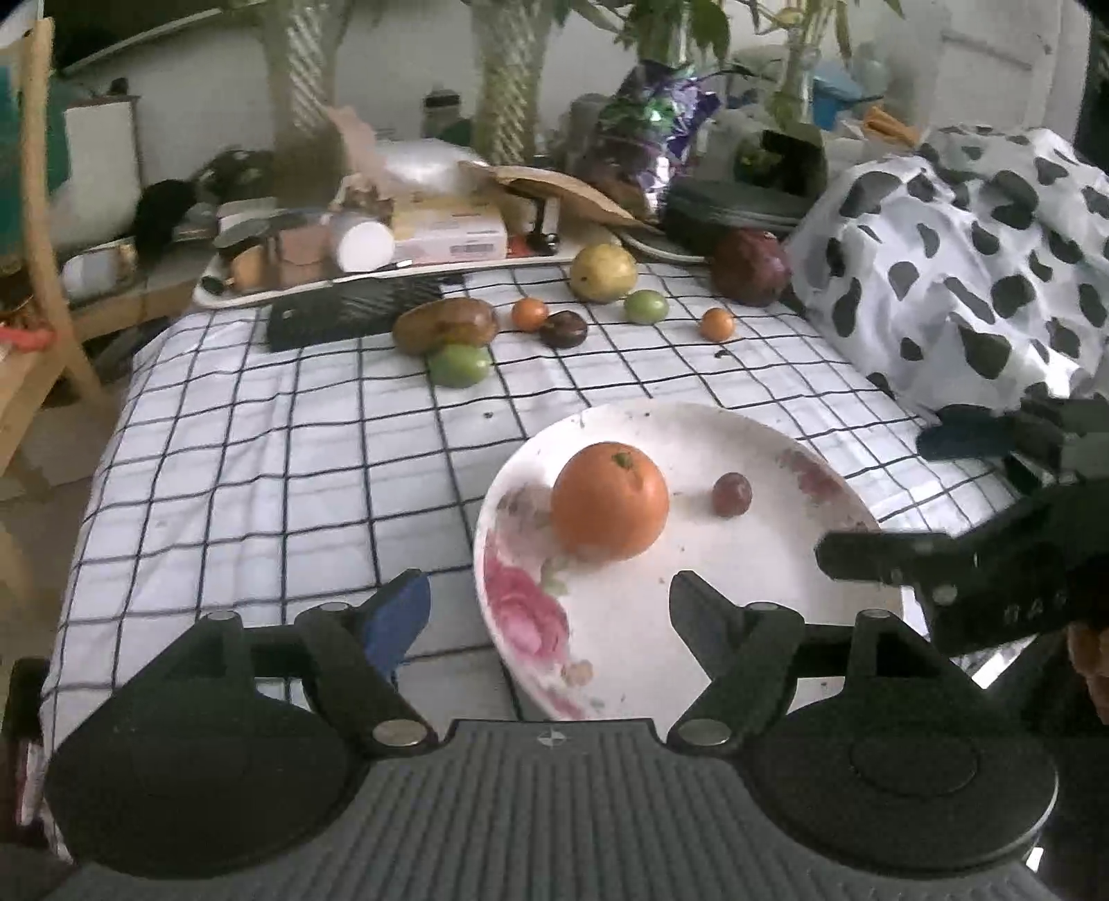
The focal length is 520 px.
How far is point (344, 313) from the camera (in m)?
0.365
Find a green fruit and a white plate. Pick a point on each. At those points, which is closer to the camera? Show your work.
Green fruit: pixel (456, 364), depth ~ 31.6 cm
White plate: pixel (587, 640), depth ~ 20.5 cm
Compare the depths: 20.5 < 31.6
Closer to the camera: white plate
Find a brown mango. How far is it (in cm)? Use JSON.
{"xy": [459, 320], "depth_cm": 32.3}
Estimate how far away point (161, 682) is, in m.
0.060
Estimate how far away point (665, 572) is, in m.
0.233
